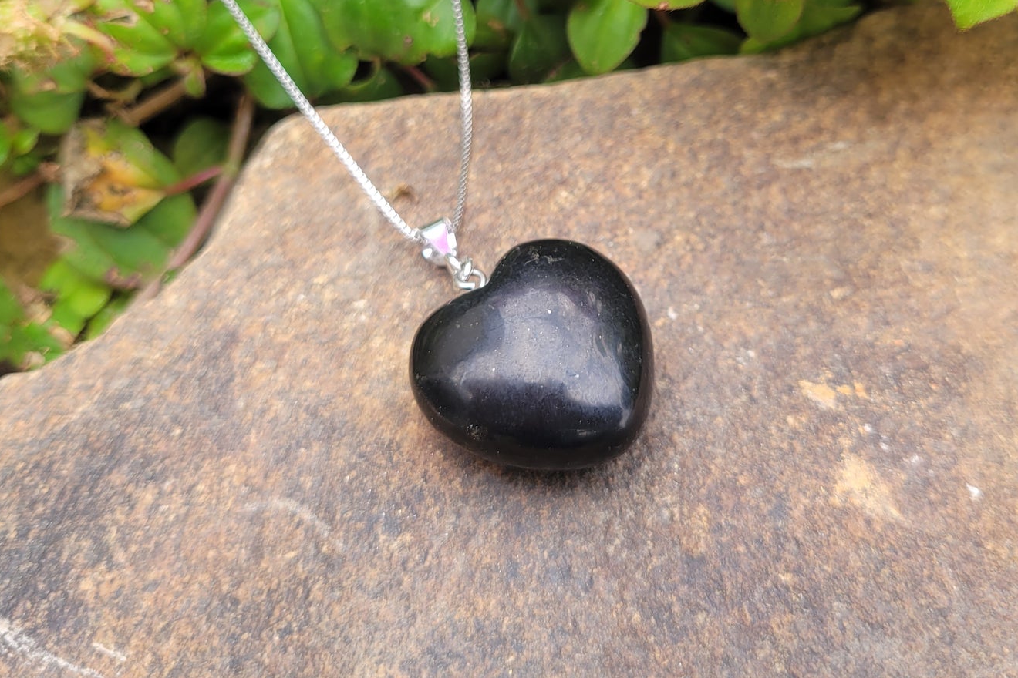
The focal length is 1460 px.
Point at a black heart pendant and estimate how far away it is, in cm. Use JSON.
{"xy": [539, 359], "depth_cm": 18.4}
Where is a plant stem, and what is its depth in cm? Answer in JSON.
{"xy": [214, 196], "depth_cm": 24.1}
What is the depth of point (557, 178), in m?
0.22
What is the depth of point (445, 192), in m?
0.22
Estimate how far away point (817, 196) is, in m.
0.21
